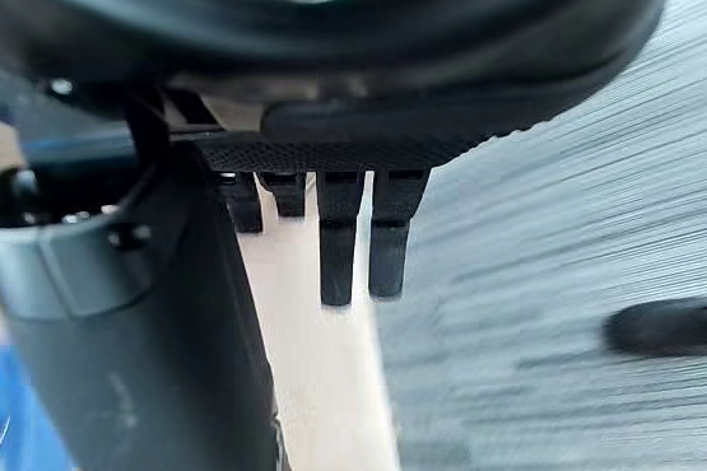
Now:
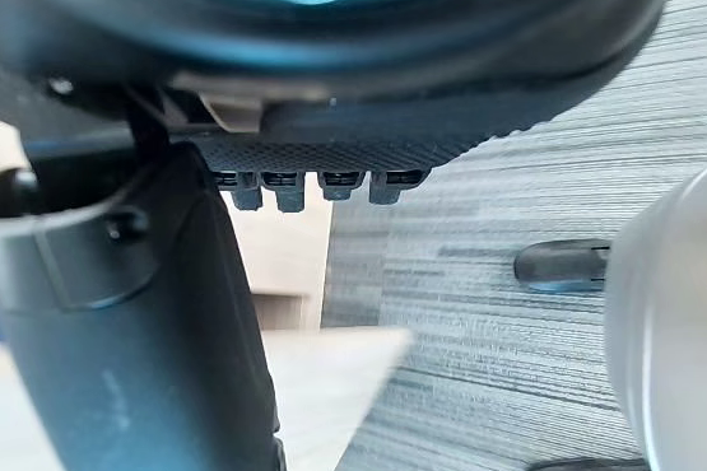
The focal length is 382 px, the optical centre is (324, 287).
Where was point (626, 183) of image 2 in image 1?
[700, 257]
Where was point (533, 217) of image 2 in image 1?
[611, 309]
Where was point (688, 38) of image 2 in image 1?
[701, 108]
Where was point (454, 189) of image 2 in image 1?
[514, 295]
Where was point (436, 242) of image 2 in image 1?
[510, 355]
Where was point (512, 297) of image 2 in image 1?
[625, 401]
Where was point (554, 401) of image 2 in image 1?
out of view
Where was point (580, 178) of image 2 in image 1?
[647, 261]
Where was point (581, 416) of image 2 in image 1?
out of view
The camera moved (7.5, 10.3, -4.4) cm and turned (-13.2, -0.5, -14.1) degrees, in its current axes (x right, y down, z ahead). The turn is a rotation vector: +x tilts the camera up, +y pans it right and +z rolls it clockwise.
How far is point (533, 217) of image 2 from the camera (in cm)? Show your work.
Match in image 1: (611, 309)
Lens distortion: small
Corrected for the turn = (611, 309) rotated by (13.2, 0.5, 14.1) degrees = (611, 291)
Shift in x = 611 - 533 = 78 px
Pixels from centre = 611 - 324 = 287 px
Depth = (focal length × move right - pixels from centre × move ahead) / shift = (382 × 7.5 - 287 × (-4.4)) / 78 = (2865 - (-1262.8)) / 78 = 4127.8 / 78 = 52.9 cm
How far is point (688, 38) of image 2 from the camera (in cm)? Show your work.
Match in image 1: (701, 108)
Lens distortion: too large to triangulate
Depth by eye ≈ 44.8 cm
